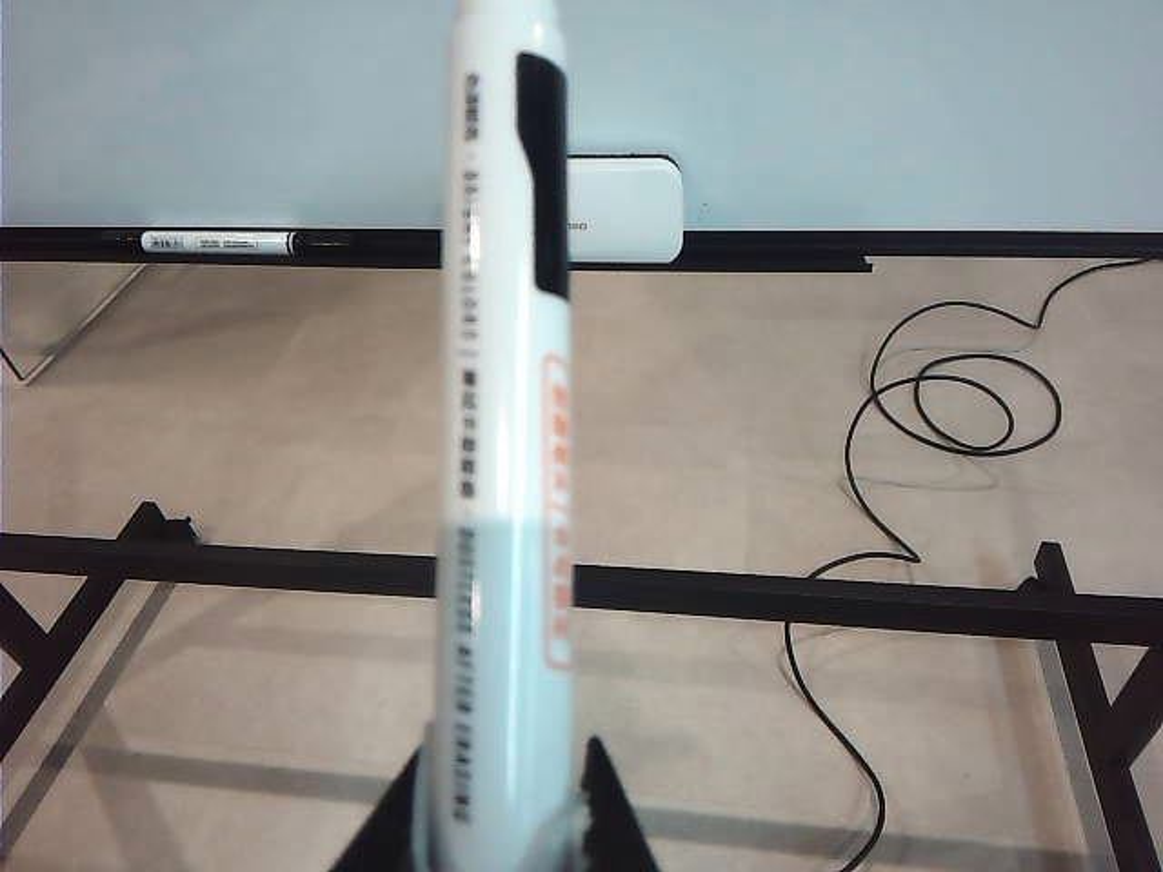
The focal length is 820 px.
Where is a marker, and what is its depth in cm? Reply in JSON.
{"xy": [498, 767], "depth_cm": 7.9}
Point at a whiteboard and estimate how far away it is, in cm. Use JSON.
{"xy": [188, 113], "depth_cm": 49.7}
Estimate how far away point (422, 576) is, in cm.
78.6
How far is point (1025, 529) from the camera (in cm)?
116.4
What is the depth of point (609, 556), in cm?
120.0
